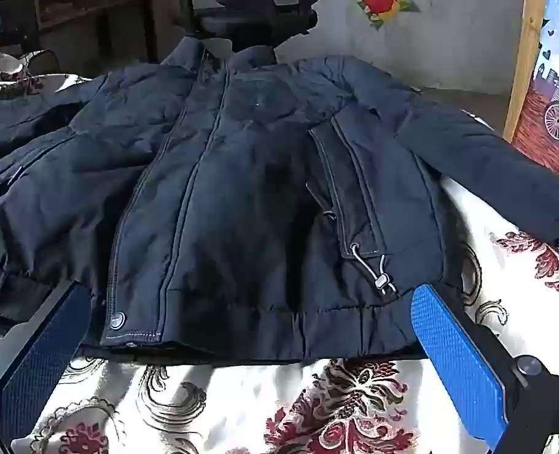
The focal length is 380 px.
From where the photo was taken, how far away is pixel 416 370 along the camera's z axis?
249 millimetres

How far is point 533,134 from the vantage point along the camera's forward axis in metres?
0.921

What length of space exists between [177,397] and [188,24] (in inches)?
49.56

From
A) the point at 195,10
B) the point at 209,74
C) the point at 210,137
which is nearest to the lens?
the point at 210,137

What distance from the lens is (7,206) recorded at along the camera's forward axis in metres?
0.261

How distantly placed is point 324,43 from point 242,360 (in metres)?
2.130

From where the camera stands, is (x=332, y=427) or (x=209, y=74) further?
(x=209, y=74)

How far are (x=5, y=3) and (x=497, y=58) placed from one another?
8.426 feet

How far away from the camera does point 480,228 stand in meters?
0.300

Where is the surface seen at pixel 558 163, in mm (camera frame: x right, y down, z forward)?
(781, -141, 822)

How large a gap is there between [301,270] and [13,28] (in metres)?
1.170

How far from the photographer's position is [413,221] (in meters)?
0.295

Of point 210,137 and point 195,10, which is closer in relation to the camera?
point 210,137

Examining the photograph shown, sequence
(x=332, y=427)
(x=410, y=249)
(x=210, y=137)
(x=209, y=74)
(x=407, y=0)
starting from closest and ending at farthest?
(x=332, y=427), (x=410, y=249), (x=210, y=137), (x=209, y=74), (x=407, y=0)

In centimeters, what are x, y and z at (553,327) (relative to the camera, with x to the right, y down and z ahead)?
(21.1, 8.5, 22.5)

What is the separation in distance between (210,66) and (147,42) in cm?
165.4

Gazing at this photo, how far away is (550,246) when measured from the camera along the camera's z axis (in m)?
0.270

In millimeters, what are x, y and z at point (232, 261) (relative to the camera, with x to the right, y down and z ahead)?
(-35, 26, 277)

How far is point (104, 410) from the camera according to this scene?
226 millimetres

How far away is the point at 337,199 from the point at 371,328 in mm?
131

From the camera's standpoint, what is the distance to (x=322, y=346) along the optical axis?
25.9 cm

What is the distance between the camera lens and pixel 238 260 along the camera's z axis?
279 mm

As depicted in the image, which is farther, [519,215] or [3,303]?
[519,215]
